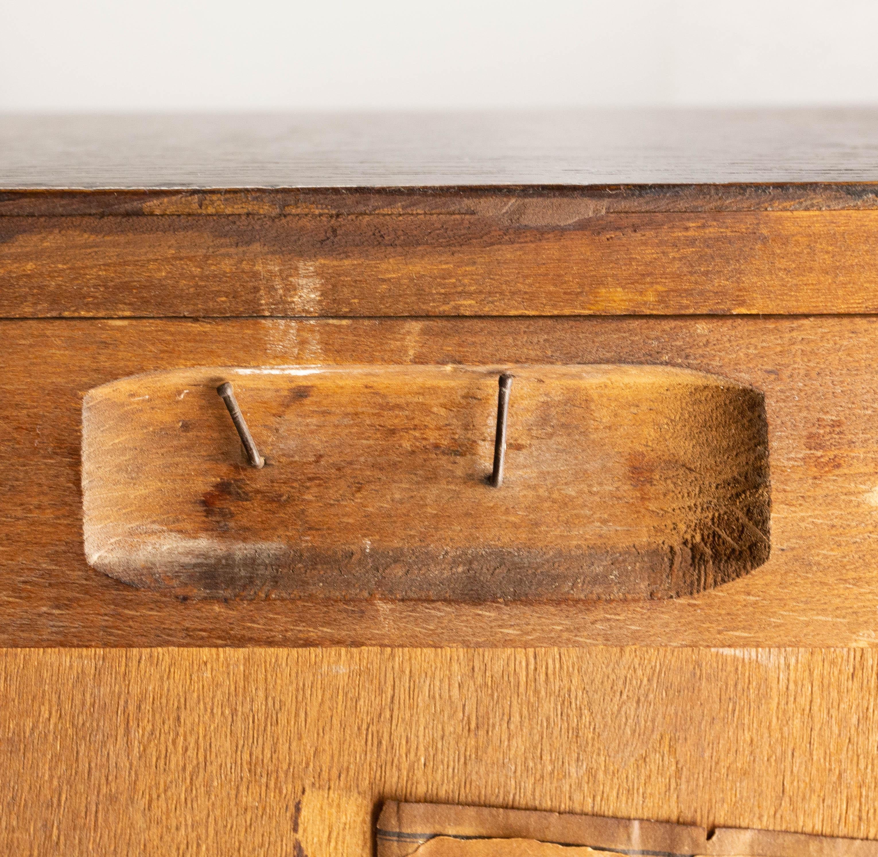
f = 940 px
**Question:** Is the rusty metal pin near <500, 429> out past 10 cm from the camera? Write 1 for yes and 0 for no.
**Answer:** 1

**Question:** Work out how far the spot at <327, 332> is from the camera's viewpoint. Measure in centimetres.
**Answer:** Depth: 16.3 cm.

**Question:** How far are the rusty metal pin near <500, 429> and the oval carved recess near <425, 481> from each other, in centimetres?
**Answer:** ~2.1 cm

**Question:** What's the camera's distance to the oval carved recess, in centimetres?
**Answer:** 17.1 cm.

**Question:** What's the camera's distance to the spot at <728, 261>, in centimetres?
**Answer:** The spot at <728, 261> sits about 16.0 cm away.

